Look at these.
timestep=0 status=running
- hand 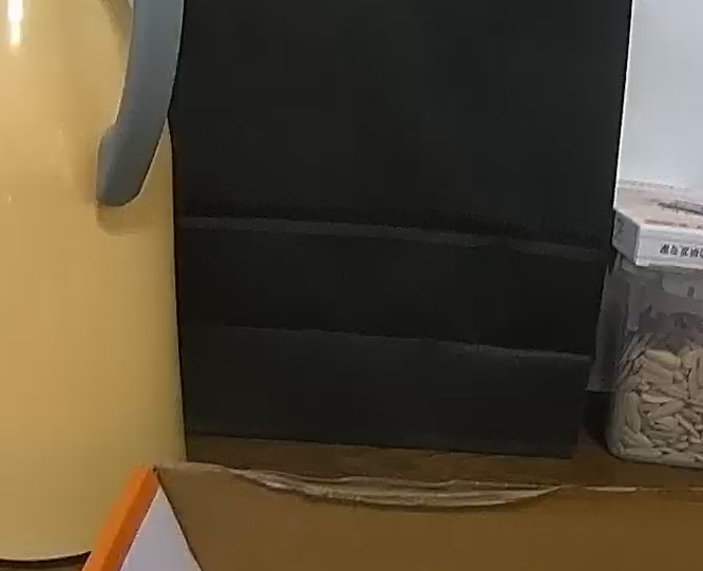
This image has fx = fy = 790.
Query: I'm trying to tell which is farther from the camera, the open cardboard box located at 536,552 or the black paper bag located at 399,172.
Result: the black paper bag
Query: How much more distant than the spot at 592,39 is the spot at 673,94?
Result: 11.4 cm
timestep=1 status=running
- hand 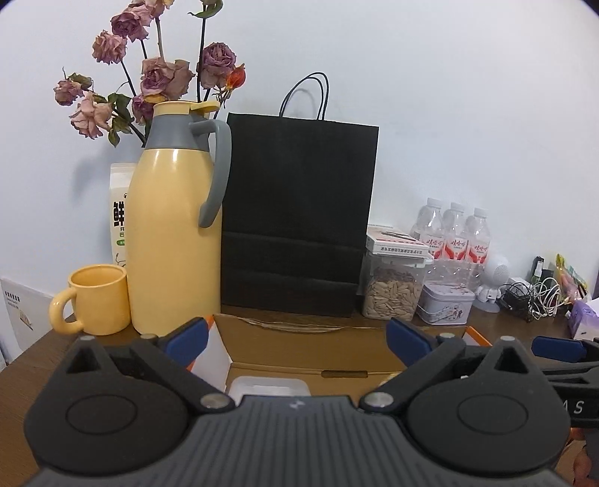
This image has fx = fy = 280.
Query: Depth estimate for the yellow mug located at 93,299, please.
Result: 29.5 cm
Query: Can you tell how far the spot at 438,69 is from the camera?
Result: 47.4 cm
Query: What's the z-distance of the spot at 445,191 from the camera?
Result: 54.5 cm
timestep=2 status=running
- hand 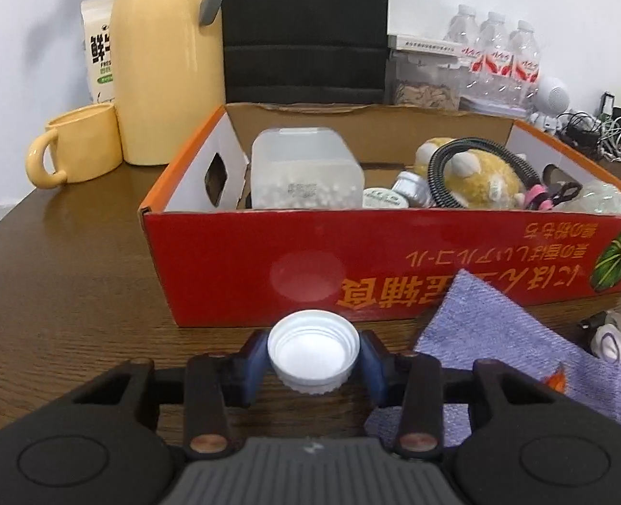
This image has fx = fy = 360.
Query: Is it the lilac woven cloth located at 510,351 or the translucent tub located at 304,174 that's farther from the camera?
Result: the translucent tub
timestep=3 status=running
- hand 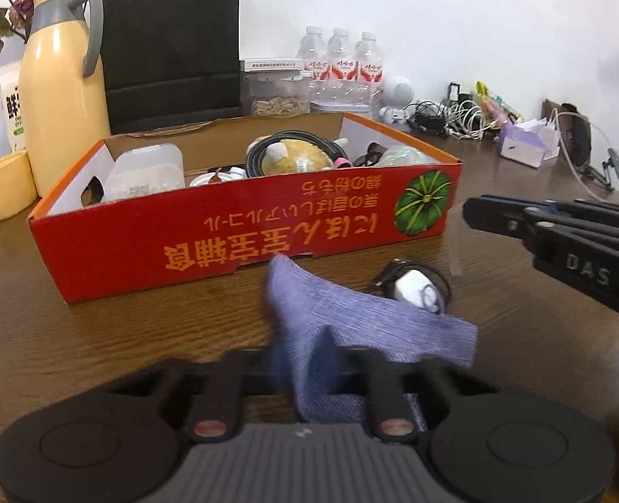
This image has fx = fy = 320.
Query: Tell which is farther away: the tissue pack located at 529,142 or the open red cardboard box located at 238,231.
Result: the tissue pack
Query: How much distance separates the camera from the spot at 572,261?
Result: 9.2 cm
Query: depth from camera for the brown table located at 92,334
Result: 16.4 cm
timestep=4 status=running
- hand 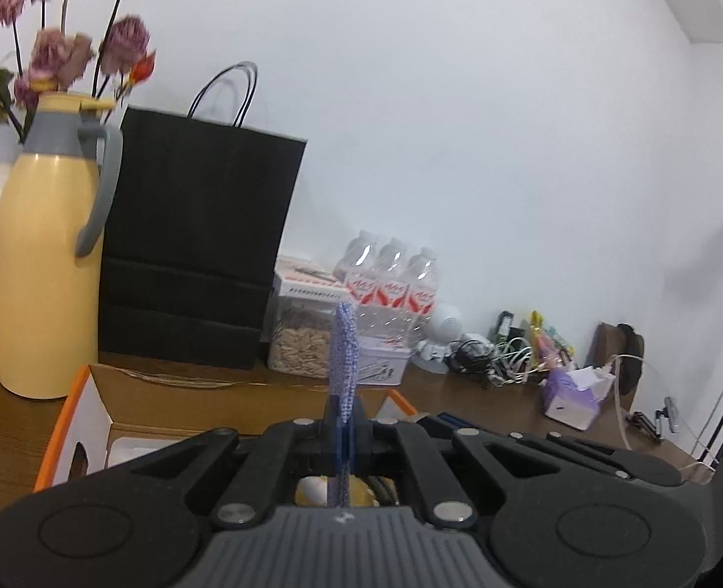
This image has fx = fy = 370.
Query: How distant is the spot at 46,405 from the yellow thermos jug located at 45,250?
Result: 16.3 cm
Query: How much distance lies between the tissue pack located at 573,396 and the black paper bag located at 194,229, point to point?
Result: 70.2 cm
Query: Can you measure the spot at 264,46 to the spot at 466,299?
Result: 63.6 cm
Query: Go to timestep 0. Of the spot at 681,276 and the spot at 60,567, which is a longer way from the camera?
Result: the spot at 681,276
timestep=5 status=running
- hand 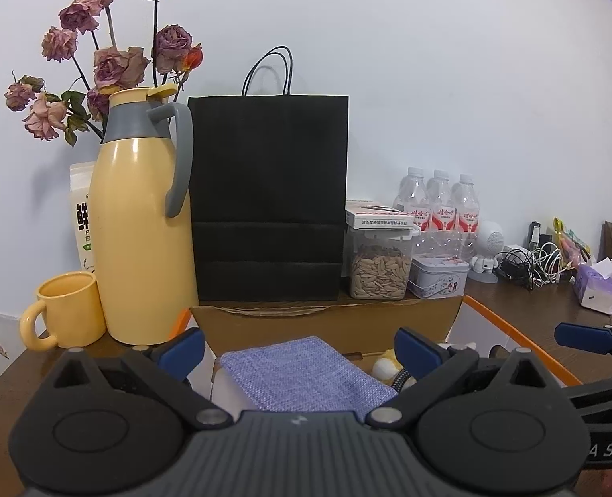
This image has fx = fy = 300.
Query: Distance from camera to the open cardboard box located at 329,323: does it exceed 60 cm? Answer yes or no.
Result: no
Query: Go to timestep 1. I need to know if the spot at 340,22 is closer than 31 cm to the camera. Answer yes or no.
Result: no
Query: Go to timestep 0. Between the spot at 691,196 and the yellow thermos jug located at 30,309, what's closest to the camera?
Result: the yellow thermos jug located at 30,309
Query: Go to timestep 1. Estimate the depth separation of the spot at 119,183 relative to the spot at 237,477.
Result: 33.4 cm
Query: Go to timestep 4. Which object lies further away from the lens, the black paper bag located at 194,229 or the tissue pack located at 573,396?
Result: the tissue pack
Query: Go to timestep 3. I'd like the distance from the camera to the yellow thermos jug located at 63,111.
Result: 29.6 cm
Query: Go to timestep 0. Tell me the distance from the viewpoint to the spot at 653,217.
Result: 38.8 cm
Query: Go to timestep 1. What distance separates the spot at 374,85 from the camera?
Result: 49.1 cm
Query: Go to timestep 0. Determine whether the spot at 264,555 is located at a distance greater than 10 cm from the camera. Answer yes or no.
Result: yes
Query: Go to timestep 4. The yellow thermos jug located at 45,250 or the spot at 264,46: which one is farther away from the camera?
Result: the spot at 264,46
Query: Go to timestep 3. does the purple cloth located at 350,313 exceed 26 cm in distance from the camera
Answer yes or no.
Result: no
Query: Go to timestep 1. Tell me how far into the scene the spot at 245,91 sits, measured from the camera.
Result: 49.6 cm
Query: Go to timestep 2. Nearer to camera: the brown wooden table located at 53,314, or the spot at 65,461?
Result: the spot at 65,461
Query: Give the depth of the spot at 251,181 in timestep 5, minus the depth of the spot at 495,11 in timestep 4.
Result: -16.6 cm
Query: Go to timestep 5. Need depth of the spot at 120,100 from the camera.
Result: 27.0 cm
